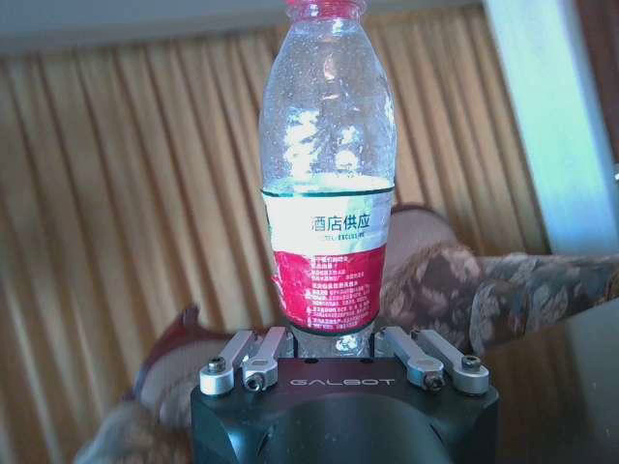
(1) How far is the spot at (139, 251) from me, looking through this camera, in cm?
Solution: 208.9cm
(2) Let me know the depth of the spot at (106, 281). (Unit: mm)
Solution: 2040mm
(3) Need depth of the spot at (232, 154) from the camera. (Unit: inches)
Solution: 88.4in
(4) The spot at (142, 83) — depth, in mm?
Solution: 2134mm
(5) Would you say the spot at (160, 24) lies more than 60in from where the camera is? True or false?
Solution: True
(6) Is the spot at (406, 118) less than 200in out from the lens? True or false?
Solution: True
